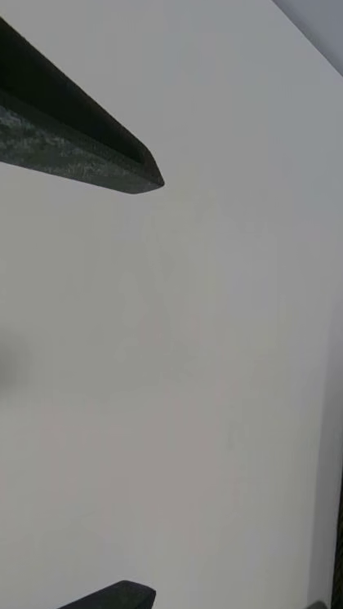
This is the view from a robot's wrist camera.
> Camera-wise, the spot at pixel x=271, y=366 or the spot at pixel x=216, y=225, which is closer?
spot at pixel x=216, y=225
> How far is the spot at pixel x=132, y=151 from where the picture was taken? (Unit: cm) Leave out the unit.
10.8
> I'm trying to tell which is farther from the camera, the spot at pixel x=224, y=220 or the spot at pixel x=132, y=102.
spot at pixel x=224, y=220
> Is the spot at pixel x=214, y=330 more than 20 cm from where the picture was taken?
yes
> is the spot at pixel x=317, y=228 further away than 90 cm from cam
no
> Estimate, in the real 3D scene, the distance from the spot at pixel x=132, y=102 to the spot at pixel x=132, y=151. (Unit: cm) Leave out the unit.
16.1
